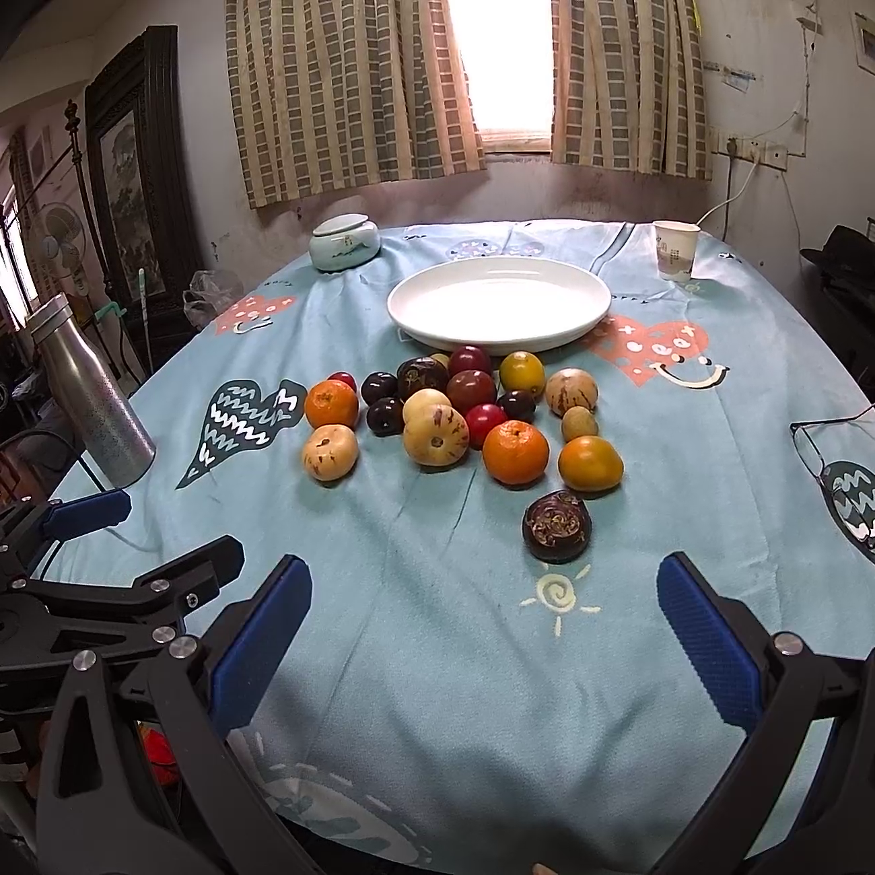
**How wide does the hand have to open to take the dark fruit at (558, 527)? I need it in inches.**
1.6 inches

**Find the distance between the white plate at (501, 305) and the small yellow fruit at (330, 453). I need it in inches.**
11.8 inches

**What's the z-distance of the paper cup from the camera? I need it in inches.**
19.3 inches

